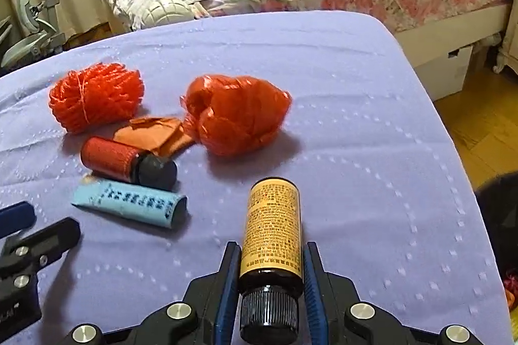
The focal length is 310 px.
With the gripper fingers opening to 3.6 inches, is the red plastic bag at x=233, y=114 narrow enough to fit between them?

Yes

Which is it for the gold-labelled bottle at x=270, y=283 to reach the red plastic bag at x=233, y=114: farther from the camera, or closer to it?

Farther

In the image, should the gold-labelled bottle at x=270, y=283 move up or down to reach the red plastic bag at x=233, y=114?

Up

